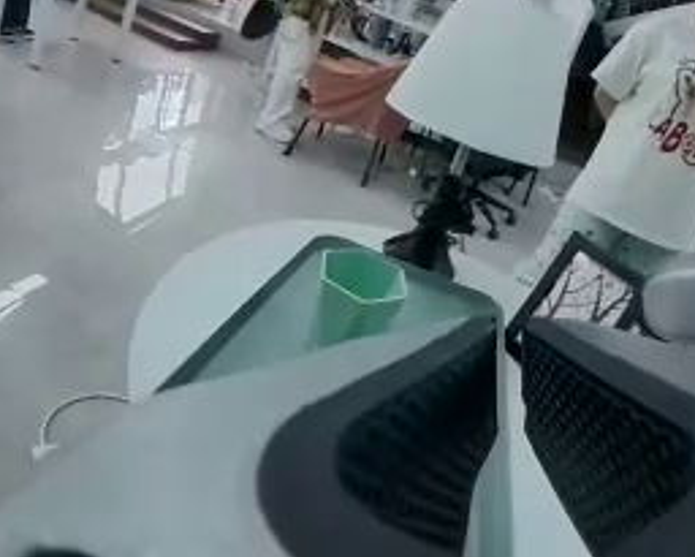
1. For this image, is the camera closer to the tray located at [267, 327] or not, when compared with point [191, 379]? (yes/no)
No
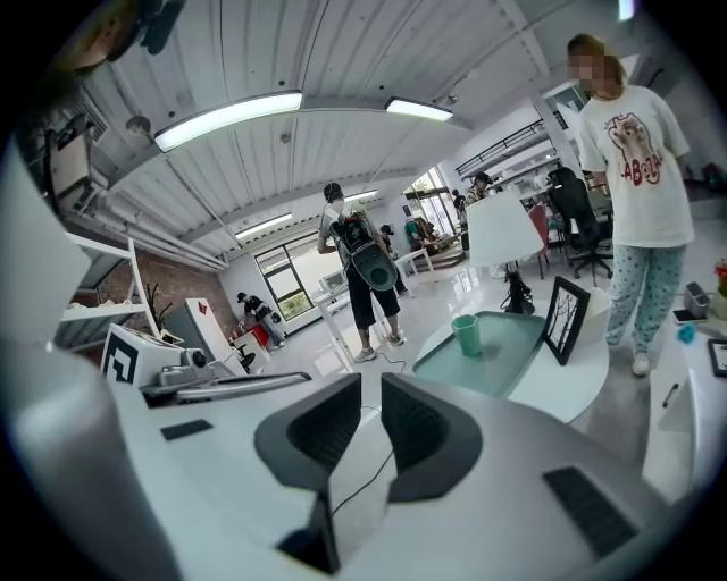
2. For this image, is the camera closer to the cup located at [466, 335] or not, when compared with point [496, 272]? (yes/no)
Yes
